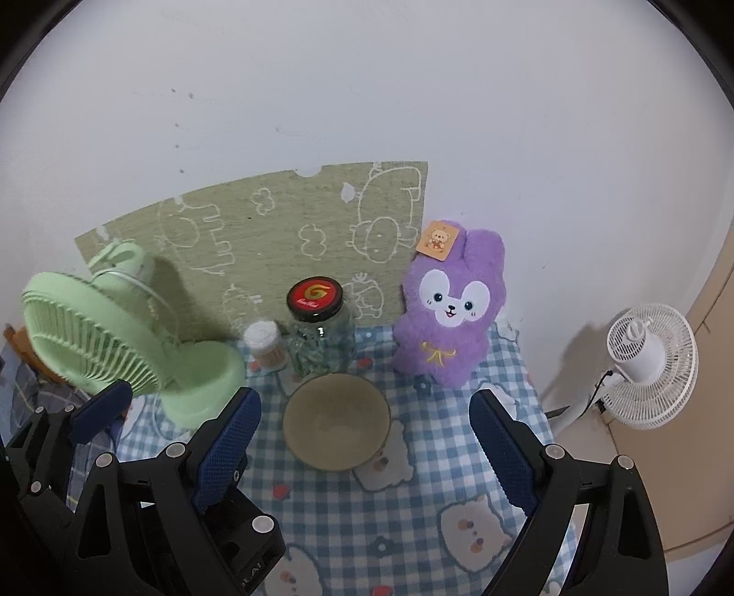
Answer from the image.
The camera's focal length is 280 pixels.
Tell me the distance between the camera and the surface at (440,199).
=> approximately 33 centimetres
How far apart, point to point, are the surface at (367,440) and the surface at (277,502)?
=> approximately 15 centimetres
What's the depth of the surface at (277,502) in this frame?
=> approximately 29 centimetres
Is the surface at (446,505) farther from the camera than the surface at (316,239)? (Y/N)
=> N
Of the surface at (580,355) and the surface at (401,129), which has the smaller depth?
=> the surface at (401,129)
